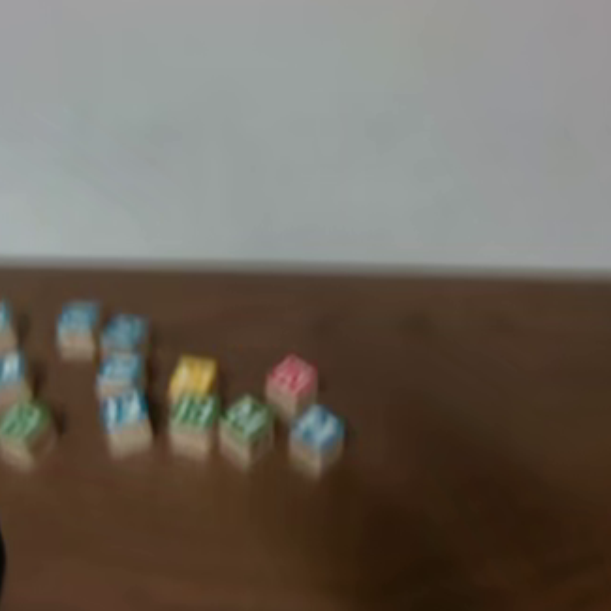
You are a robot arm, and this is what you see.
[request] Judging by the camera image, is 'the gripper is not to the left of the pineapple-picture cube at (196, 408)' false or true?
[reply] true
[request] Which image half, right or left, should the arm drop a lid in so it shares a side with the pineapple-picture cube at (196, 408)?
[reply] left
